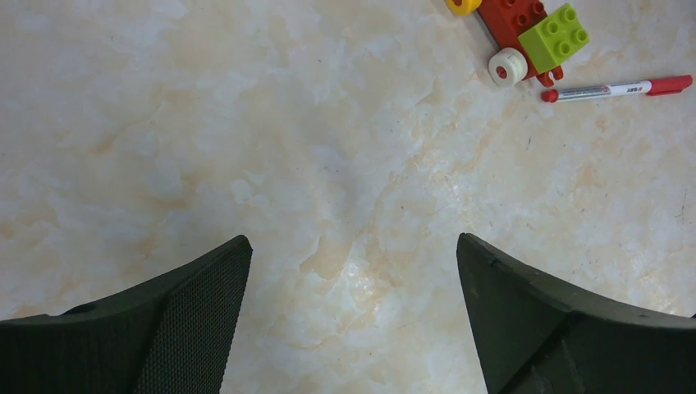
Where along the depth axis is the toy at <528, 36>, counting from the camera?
24.6 centimeters
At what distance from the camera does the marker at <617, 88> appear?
29.6 centimeters
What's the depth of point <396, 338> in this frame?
27.7 centimeters
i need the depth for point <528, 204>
29.4 centimeters
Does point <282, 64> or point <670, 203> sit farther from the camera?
point <670, 203>
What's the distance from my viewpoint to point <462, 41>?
27.6 centimeters
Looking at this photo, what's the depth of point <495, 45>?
28.2 centimeters
